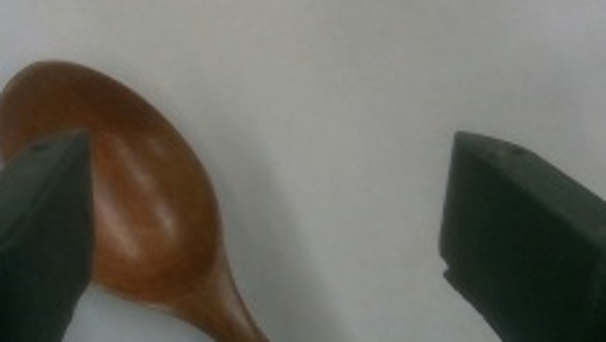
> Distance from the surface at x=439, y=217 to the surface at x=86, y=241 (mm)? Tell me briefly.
Looks like 104 millimeters.
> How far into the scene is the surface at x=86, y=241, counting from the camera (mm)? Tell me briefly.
The depth is 92 millimeters.
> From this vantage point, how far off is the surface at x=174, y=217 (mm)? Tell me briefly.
The depth is 134 millimeters.
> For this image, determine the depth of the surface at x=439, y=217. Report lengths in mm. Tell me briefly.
Its depth is about 167 millimeters.
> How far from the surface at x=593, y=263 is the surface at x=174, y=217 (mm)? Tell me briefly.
It comes to 88 millimeters.
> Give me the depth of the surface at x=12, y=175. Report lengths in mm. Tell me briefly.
Depth: 79 millimeters.
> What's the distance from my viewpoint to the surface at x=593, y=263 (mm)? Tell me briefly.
About 71 millimeters from the camera.
